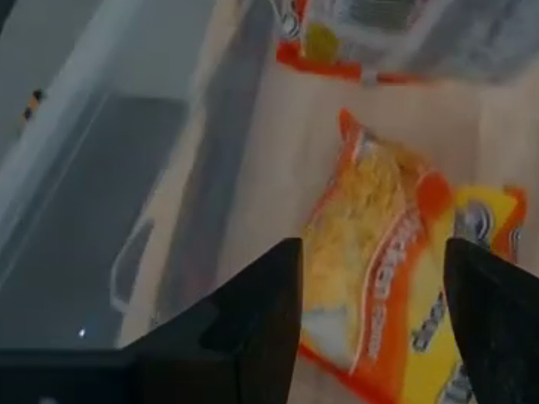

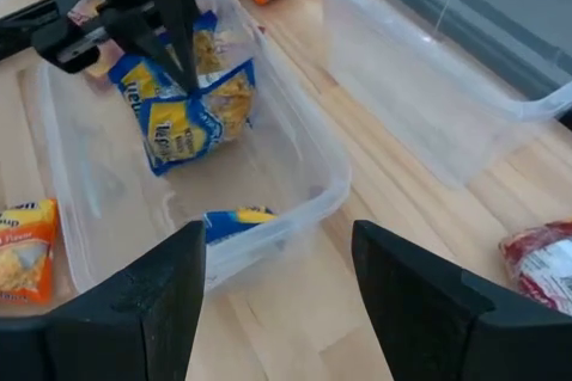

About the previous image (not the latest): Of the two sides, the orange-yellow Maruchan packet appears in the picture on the right.
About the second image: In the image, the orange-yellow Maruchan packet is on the left.
